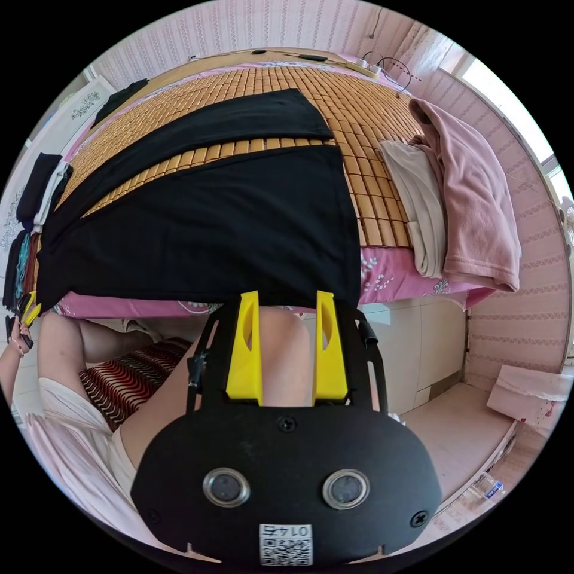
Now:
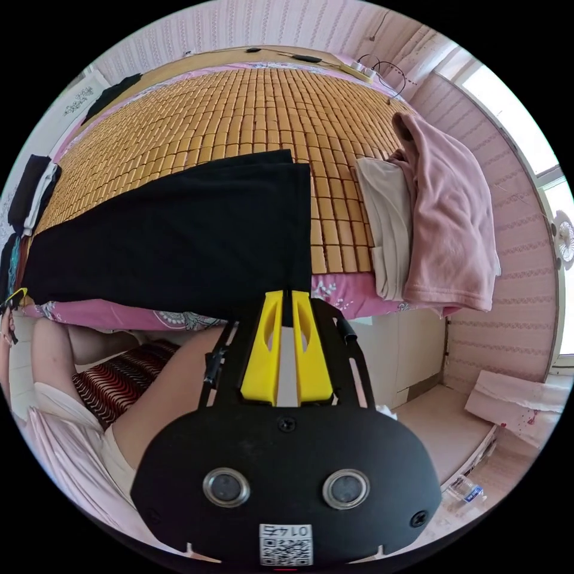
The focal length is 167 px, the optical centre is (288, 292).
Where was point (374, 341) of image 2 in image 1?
[396, 337]
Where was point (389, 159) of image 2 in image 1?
[409, 144]
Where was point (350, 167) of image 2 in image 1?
[375, 149]
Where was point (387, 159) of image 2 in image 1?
[407, 144]
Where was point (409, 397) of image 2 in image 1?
[430, 396]
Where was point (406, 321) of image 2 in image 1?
[427, 317]
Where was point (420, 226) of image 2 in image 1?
[451, 199]
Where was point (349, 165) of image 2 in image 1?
[373, 147]
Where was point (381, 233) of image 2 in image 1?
[414, 209]
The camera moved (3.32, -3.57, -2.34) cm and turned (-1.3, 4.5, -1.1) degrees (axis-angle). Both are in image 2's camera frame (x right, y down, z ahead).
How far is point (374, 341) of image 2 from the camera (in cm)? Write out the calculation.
Match in image 1: (396, 337)
Lens distortion: too large to triangulate
Estimated depth: about 83.1 cm
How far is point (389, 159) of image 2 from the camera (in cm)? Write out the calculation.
Match in image 1: (409, 144)
Lens distortion: too large to triangulate
Estimated depth: about 24.6 cm
